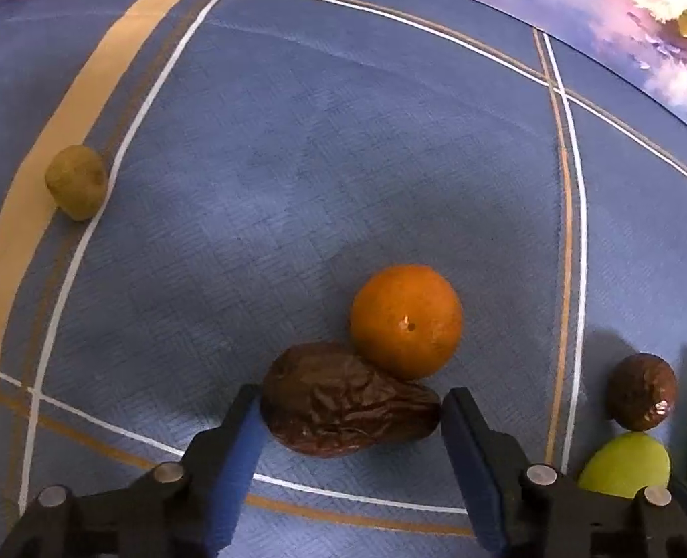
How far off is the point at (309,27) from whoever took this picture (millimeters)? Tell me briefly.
About 176 mm.
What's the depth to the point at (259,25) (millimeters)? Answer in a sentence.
The point at (259,25) sits about 171 mm away.
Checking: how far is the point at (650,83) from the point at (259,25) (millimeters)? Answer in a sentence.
I'd say 292 mm.
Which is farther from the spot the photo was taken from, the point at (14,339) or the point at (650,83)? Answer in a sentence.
It's the point at (650,83).
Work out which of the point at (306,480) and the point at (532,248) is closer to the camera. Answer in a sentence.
The point at (306,480) is closest.
